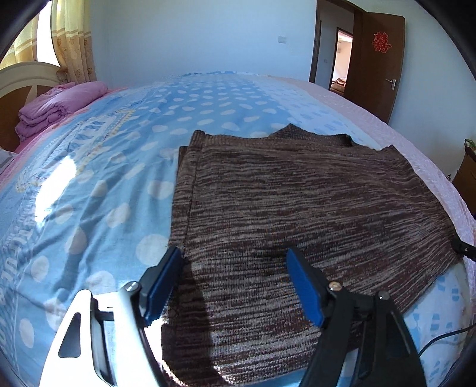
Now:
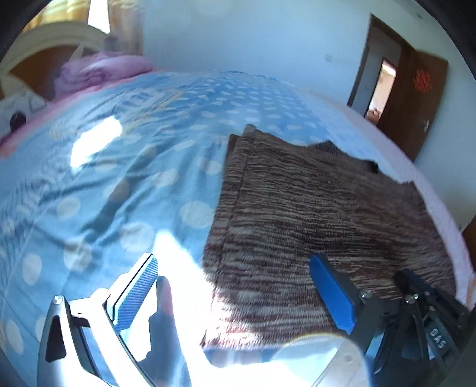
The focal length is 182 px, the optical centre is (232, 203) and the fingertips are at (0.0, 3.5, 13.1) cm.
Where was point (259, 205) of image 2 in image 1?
[212, 228]
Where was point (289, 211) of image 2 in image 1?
[247, 224]
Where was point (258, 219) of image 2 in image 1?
[210, 247]
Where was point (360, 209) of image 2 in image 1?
[337, 195]
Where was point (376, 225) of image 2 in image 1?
[361, 207]
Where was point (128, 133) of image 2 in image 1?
[82, 171]
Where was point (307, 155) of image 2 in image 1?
[266, 147]
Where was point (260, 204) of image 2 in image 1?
[213, 225]
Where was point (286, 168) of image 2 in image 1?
[240, 171]
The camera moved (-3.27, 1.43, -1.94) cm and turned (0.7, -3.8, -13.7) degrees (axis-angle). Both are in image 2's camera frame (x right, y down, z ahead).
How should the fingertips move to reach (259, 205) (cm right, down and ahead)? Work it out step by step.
In image 1: (212, 228)
Lens distortion: small
Without the rotation = (212, 228) rotated by (-0.7, 3.8, 13.7) degrees = (218, 226)
Shift in x = 218 - 259 = -41 px
Pixels from centre = 218 - 232 = -14 px
Depth = (focal length · move right - pixels from centre · move ahead) / shift = (182 · (-3.27) - (-14) · (-1.94)) / (-41) = (-595.14 - 27.16) / (-41) = -622.3 / (-41) = 15.2 cm
Right of the camera = (x - centre x) · depth / focal length = (259 - 232) · 15.2 / 182 = 2.3 cm
Down from the camera = (y - centre y) · depth / focal length = (205 - 203) · 15.2 / 182 = 0.2 cm
From the fingertips = (right, down, depth) - fingertips = (2.3, 0.2, 15.2) - (0.0, 3.5, 13.1) = (2.3, -3.3, 2.1) cm
Between the fingers? no
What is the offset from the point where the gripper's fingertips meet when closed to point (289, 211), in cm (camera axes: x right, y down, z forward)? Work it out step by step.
In image 1: (247, 224)
Lens distortion: small
Without the rotation = (247, 224) rotated by (-0.7, 3.8, 13.7) degrees = (253, 231)
Shift in x = 253 - 289 = -36 px
Pixels from centre = 253 - 232 = 21 px
Depth = (focal length · move right - pixels from centre · move ahead) / shift = (182 · (-3.27) - 21 · (-1.94)) / (-36) = (-595.14 - (-40.74)) / (-36) = -554.4 / (-36) = 15.4 cm
Right of the camera = (x - centre x) · depth / focal length = (289 - 232) · 15.4 / 182 = 4.8 cm
Down from the camera = (y - centre y) · depth / focal length = (211 - 203) · 15.4 / 182 = 0.7 cm
From the fingertips = (right, down, depth) - fingertips = (4.8, 0.7, 15.4) - (0.0, 3.5, 13.1) = (4.8, -2.8, 2.3) cm
Between the fingers? no
